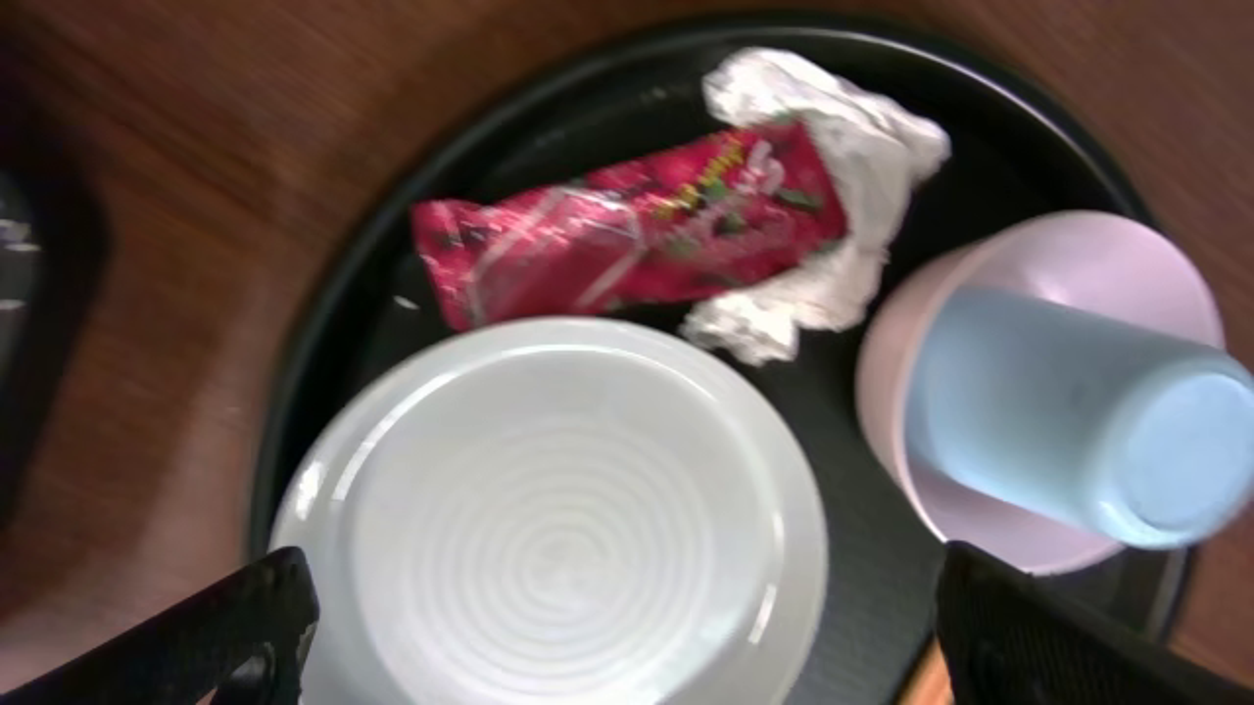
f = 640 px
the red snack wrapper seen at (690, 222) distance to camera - 21 centimetres
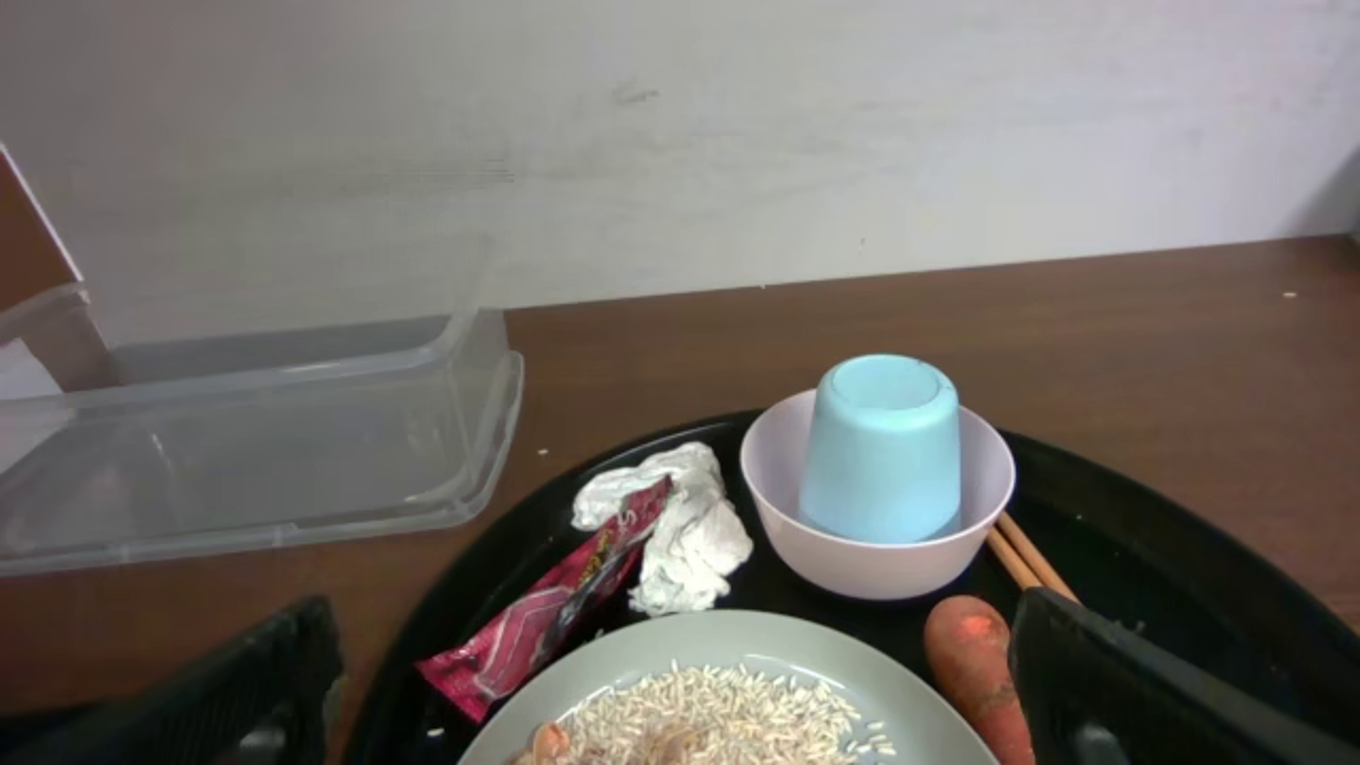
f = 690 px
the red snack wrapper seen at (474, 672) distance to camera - 28 centimetres
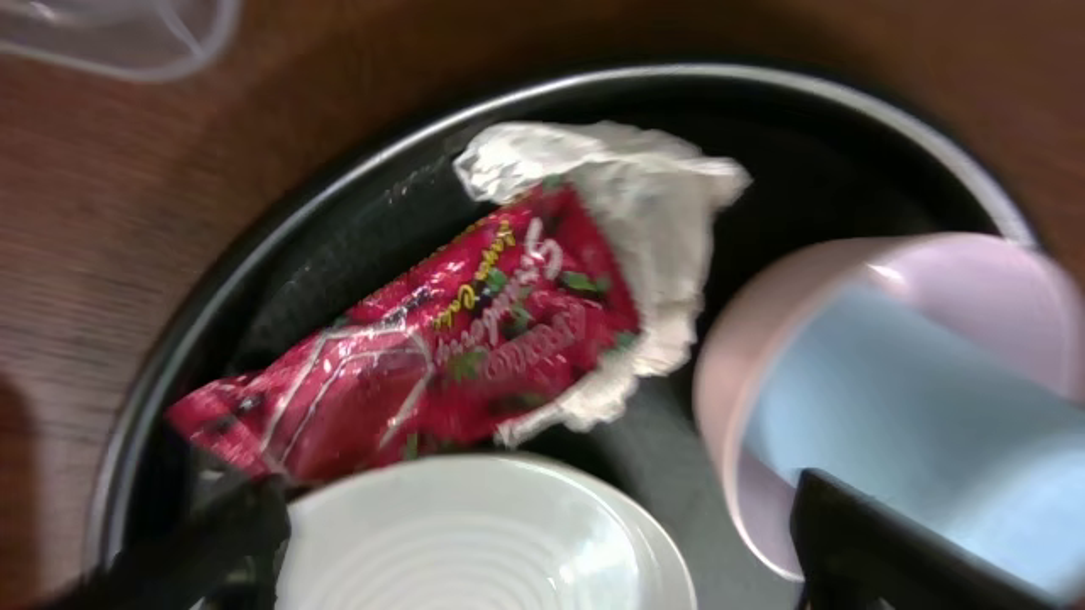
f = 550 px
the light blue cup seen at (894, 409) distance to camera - 14 centimetres
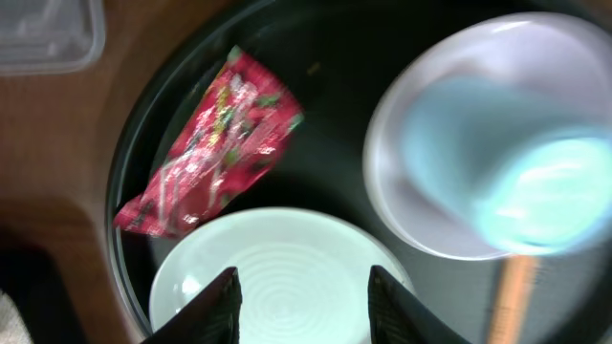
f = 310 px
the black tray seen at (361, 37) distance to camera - 18 centimetres
